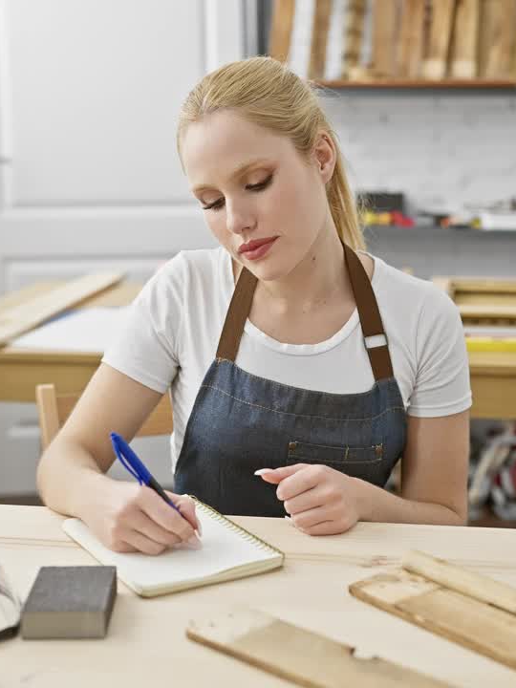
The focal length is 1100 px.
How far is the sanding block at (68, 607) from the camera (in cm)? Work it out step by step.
Edges: (23, 602), (115, 602)
Physical size ≈ 8.9 cm
Size in pixels = 115 − 23 = 92 px
Depth = focal length × physical size ÷ size in pixels = 1100 × 8.9 ÷ 92 = 106.4 cm
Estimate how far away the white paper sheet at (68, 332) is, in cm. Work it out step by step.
Edges: (10, 347), (128, 307)
Physical size ≈ 30.9 cm
Size in pixels = √((128 − 10)² + (347 − 307)²) = 125 px
Depth = focal length × physical size ÷ size in pixels = 1100 × 30.9 ÷ 125 = 271.9 cm
